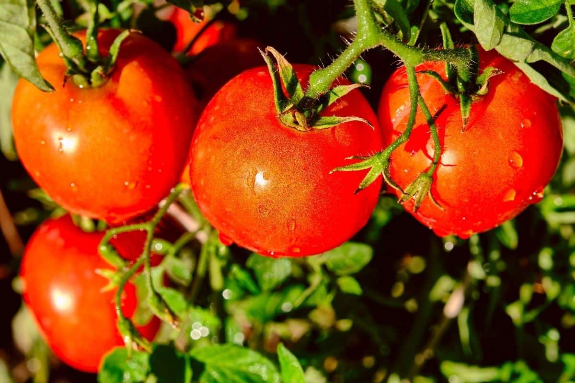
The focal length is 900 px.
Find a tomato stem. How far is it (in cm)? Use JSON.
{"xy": [132, 270], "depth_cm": 35.2}
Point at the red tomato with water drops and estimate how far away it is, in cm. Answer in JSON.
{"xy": [107, 131], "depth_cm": 32.7}
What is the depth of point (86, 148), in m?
0.33
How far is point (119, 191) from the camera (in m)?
0.34
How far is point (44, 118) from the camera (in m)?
0.33
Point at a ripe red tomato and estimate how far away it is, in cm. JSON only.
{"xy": [279, 170], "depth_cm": 29.9}
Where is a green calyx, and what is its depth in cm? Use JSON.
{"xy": [296, 98], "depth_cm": 29.9}
